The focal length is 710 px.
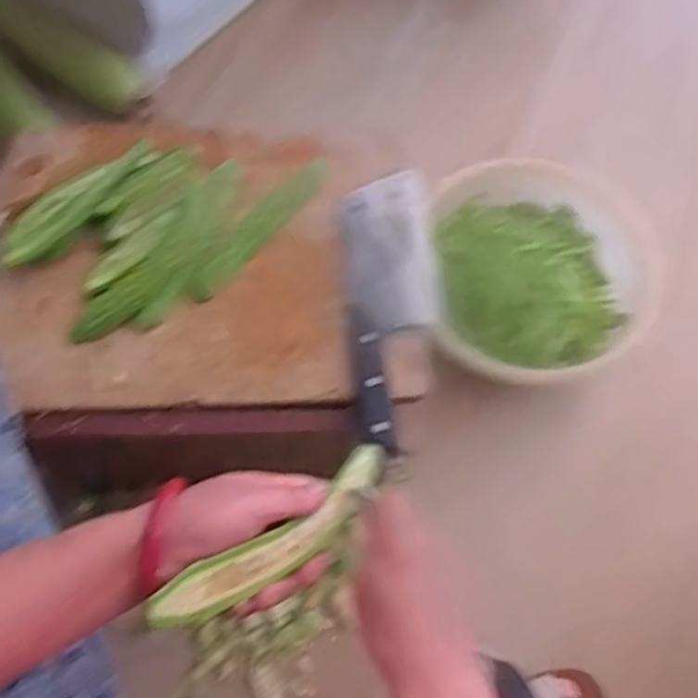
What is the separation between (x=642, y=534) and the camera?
799 millimetres

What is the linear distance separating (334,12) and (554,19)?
0.347 meters

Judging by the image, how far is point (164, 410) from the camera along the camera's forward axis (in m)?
0.607

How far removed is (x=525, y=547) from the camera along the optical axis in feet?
2.652

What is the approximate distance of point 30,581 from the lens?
40.1cm

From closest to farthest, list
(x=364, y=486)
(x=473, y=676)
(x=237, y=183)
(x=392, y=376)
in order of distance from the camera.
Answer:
(x=473, y=676) < (x=364, y=486) < (x=392, y=376) < (x=237, y=183)

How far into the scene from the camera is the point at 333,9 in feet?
3.452

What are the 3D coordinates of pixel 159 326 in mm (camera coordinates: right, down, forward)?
(-166, -21, 628)

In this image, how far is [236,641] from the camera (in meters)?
0.743

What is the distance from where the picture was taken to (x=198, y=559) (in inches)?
16.85

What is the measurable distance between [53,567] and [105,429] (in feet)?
0.712

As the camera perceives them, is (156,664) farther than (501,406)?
No

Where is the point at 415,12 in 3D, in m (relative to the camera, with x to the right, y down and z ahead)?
(0.102, -0.522, 1.059)

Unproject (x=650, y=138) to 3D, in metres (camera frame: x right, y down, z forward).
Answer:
(0.463, -0.324, 1.045)

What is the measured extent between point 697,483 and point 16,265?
75.5 centimetres

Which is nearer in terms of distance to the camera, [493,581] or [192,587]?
[192,587]

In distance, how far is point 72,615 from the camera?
403mm

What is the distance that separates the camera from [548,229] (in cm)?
87.0

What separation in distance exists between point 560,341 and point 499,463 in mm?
161

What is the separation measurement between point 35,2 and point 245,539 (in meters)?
1.267

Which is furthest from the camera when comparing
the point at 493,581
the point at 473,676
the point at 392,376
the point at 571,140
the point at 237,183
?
the point at 571,140

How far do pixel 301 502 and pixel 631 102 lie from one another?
0.905 m

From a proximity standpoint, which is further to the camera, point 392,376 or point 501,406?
point 501,406
